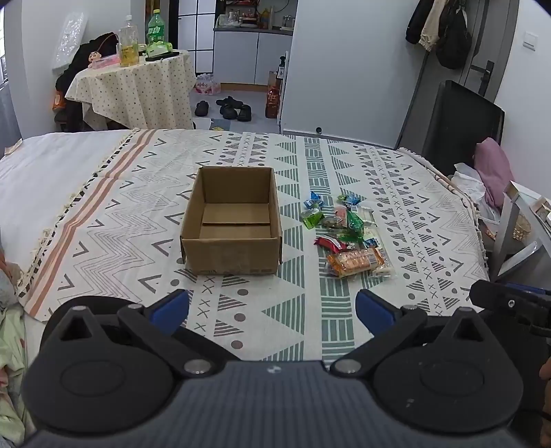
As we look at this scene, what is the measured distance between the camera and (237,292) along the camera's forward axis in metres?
0.415

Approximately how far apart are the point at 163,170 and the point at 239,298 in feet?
1.444

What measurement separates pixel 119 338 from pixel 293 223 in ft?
1.560

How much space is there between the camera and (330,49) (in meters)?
1.349

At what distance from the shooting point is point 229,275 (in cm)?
43.7

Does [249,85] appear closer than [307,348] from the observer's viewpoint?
No

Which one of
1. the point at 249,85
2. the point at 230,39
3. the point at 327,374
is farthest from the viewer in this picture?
the point at 249,85

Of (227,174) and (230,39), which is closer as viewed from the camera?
(227,174)

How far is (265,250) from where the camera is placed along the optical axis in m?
0.381

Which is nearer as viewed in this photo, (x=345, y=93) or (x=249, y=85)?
(x=345, y=93)

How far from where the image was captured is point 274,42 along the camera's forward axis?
2170mm

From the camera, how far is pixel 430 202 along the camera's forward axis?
25.40 inches

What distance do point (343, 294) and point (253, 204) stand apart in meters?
0.268

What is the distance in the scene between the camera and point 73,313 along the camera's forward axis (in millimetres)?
70

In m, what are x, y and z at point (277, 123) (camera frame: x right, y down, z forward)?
(0.039, -0.860, 1.955)

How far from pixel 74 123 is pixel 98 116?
0.550 ft

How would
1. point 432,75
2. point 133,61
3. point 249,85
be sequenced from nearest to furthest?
point 133,61, point 432,75, point 249,85

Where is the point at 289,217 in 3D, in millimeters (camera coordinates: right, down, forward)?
(35, -25, 550)

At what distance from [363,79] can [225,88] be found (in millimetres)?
1672

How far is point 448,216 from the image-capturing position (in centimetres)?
59.6

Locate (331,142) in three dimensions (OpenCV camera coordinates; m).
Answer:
(0.203, -0.302, 0.841)

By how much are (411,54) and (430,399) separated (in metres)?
1.946

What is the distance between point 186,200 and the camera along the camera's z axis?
1.831 ft
